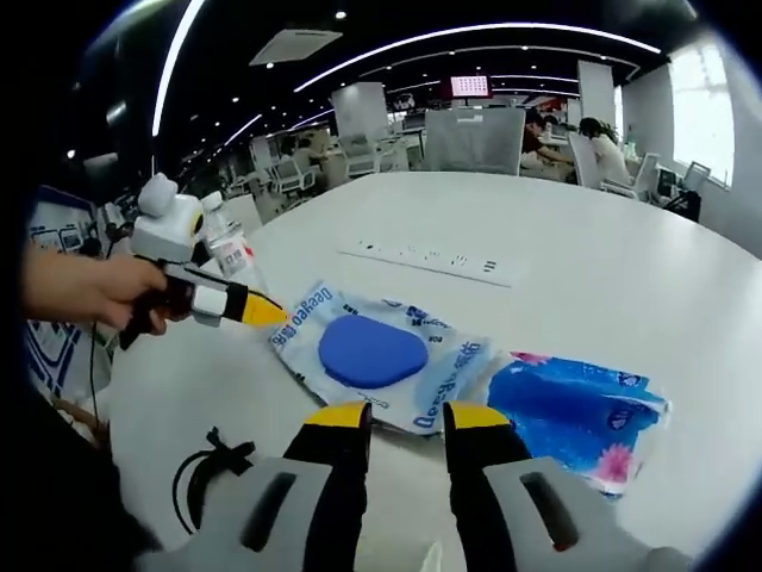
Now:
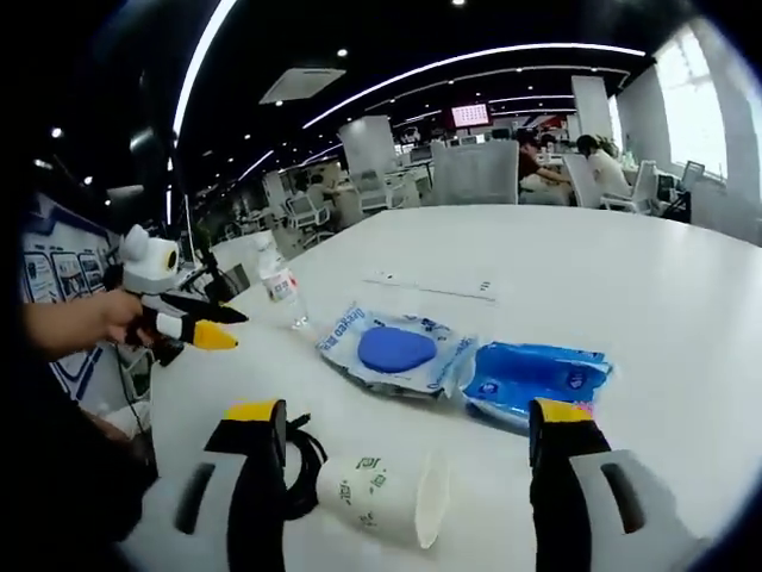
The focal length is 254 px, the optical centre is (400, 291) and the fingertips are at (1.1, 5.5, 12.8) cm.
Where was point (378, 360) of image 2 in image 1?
[345, 367]
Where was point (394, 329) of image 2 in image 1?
[370, 321]
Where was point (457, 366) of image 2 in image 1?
[462, 390]
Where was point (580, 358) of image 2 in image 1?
[630, 391]
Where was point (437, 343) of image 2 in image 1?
[428, 346]
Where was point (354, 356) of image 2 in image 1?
[313, 358]
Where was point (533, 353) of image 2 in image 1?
[573, 381]
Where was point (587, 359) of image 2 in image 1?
[635, 391]
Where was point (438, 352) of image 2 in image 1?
[430, 360]
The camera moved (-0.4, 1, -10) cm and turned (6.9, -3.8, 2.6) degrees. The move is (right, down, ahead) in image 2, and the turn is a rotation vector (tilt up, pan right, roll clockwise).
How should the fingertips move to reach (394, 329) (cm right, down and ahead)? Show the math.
Match in image 1: (370, 321)
Lens distortion: small
With the camera's turn undone = (370, 321) rotated by (-6.9, 3.8, -2.6) degrees = (389, 353)
Shift in y = 353 − 329 = 24 px
Pixels from centre = 353 − 291 = 62 px
Depth = (focal length × move down − pixels from centre × move ahead) ÷ shift = (254 × 1 − 62 × (-10)) ÷ 24 = (254 − (-620)) ÷ 24 = 874 ÷ 24 = 36.4 cm
Right of the camera = (x − centre x) × depth ÷ focal length = (394 − 400) × 36.4 ÷ 254 = -0.9 cm
Down from the camera = (y − centre y) × depth ÷ focal length = (329 − 291) × 36.4 ÷ 254 = 5.4 cm
From the fingertips = (right, down, depth) − fingertips = (-0.9, 5.4, 36.4) − (1.1, 5.5, 12.8) = (-2.0, -0.1, 23.6) cm
Between the fingers? no
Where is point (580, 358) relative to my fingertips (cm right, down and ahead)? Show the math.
Match in image 1: (630, 391)
Lens distortion: too large to triangulate
Estimated depth ≈ 18.3 cm
Right of the camera ≈ 16.4 cm
Down from the camera ≈ 6.0 cm
From the fingertips = (right, down, depth) − fingertips = (16.4, 6.0, 18.3) − (1.1, 5.5, 12.8) = (15.3, 0.5, 5.5) cm
Between the fingers? no
